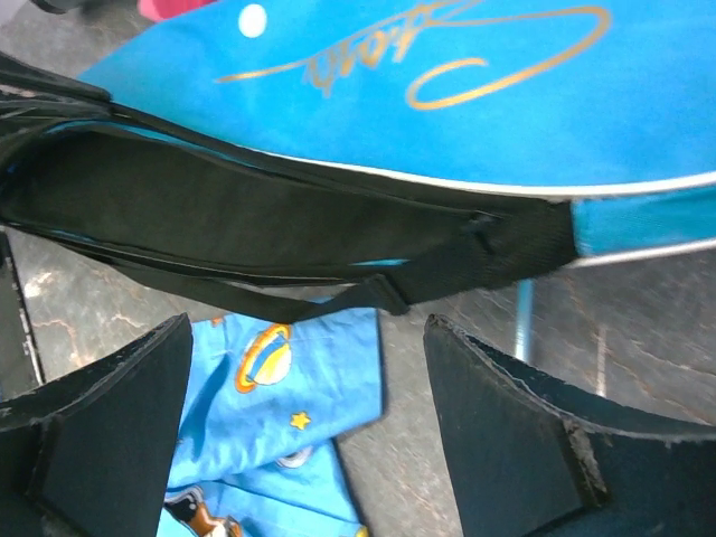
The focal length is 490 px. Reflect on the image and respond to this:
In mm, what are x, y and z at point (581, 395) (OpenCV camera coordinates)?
(39, 23, 90)

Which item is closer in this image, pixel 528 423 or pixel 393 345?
pixel 528 423

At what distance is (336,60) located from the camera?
0.217 meters

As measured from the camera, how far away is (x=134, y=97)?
0.852 feet

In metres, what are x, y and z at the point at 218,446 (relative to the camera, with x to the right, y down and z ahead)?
(-0.090, 0.115, 0.303)

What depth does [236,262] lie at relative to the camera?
35.8cm

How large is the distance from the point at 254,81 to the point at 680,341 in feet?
0.820

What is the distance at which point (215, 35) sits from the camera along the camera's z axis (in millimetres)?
252

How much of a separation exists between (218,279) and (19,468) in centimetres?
31.6

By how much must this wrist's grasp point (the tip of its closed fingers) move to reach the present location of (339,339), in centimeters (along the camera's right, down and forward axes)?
(0.3, 3.0, 17.3)

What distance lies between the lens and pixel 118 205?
16.96 inches

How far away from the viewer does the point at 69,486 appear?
0.228 feet

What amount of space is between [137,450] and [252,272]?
25.1cm

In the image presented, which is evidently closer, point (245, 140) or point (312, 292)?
point (245, 140)

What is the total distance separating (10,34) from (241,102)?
1.867 ft

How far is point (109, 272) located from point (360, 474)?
0.954 ft

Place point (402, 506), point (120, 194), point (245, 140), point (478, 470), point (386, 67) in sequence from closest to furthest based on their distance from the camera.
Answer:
1. point (478, 470)
2. point (386, 67)
3. point (245, 140)
4. point (402, 506)
5. point (120, 194)

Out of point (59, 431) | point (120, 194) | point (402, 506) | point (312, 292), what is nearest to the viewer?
point (59, 431)

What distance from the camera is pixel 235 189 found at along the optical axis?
0.362 m

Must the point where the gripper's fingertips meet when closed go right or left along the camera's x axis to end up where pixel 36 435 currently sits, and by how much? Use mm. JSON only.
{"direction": "left", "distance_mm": 28}

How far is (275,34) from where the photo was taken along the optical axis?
236 millimetres

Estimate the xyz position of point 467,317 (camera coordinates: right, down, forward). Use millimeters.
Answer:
(64, 29, 297)

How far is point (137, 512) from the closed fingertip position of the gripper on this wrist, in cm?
6.9

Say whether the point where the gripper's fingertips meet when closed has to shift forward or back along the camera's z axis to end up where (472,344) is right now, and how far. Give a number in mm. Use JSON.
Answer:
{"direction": "back", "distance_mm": 32}

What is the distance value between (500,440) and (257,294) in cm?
27.5

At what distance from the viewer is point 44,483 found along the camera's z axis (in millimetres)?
63

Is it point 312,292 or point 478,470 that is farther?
point 312,292
